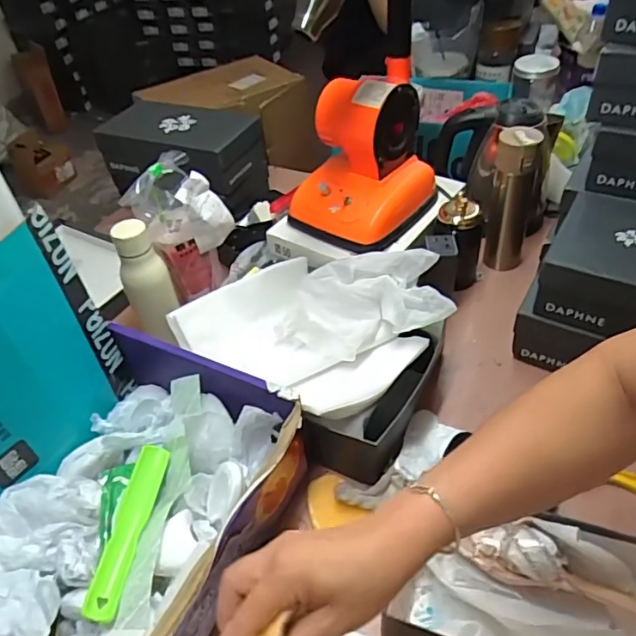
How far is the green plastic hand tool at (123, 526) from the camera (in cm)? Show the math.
Edges: (156, 445), (95, 621)
Physical size parallel to the image plane ≈ 20.2 cm
Size in the image = √((156 − 95)² + (621 − 445)²) = 186 px
Focal length ≈ 550 px
Depth = focal length × physical size / size in the image = 550 × 20.2 / 186 = 59.7 cm
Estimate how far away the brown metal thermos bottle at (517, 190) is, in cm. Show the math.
Edges: (522, 126), (500, 271)
Physical size parallel to the image plane ≈ 24.4 cm
Size in the image = √((522 − 500)² + (271 − 126)²) = 147 px
Depth = focal length × physical size / size in the image = 550 × 24.4 / 147 = 91.3 cm
